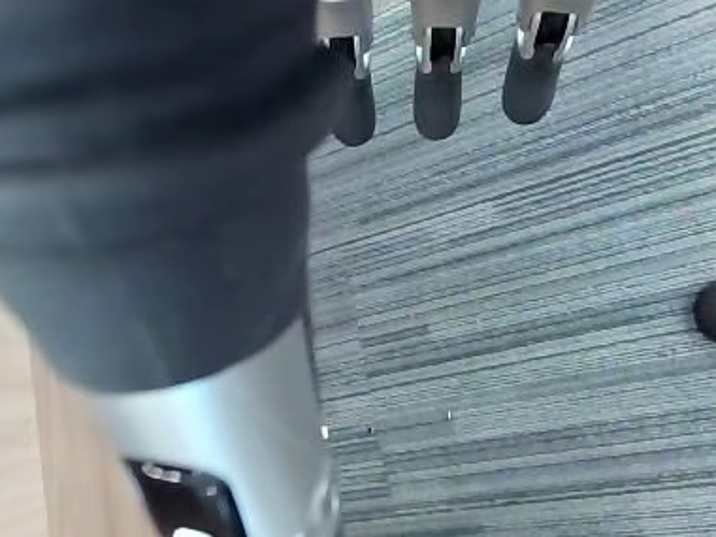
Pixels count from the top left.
grey carpet (x, y): <592, 260>
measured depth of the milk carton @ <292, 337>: can't see any milk carton
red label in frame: no
